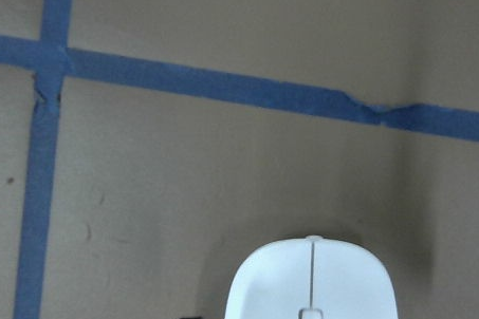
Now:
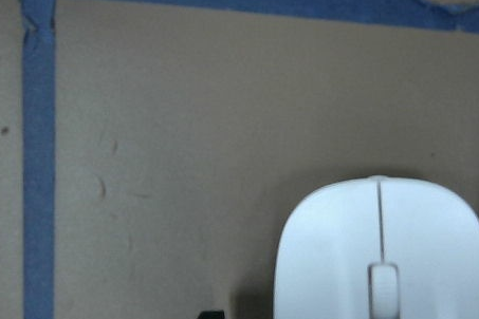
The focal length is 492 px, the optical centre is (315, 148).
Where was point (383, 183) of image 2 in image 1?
[316, 243]
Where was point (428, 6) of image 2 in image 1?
[359, 105]
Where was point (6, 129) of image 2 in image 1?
[12, 179]
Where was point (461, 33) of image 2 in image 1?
[384, 127]
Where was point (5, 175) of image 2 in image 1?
[7, 218]
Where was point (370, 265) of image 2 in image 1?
[301, 310]
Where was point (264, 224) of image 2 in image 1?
[221, 270]
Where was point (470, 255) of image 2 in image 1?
[379, 304]
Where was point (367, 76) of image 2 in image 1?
[309, 156]
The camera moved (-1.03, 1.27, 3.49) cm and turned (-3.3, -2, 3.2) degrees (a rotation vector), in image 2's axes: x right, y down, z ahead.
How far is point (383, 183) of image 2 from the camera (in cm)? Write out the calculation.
In image 1: (316, 243)
Lens distortion: small
Without the rotation = (316, 243) rotated by (3.3, 2, -3.2) degrees = (338, 213)
Disparity in x = 338 - 383 = -45 px
Pixels from centre = 338 - 315 = 23 px
Depth = (focal length * move right - pixels from centre * move ahead) / disparity = (492 * (-1.03) - 23 * 3.49) / (-45) = (-506.76 - 80.27) / (-45) = -587.03 / (-45) = 13.0 cm
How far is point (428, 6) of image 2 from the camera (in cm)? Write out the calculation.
In image 1: (359, 105)
Lens distortion: small
Without the rotation = (359, 105) rotated by (3.3, 2, -3.2) degrees = (373, 73)
Disparity in y = 73 - 6 = 67 px
Pixels from centre = 73 - 148 = -75 px
Depth = (focal length * move down - pixels from centre * move ahead) / disparity = (492 * 1.27 - (-75) * 3.49) / 67 = (624.84 - (-261.75)) / 67 = 886.59 / 67 = 13.2 cm
